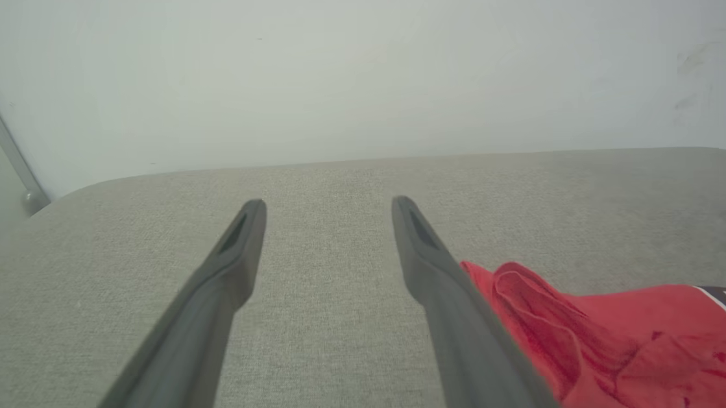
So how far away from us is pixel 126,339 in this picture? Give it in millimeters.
220 millimeters.
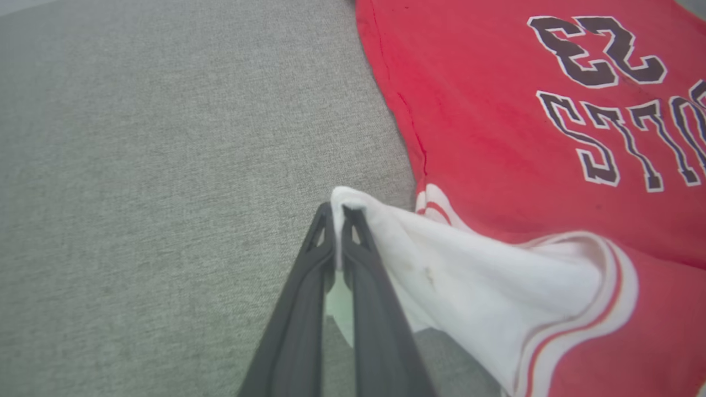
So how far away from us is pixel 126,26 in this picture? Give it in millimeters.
218 millimeters.
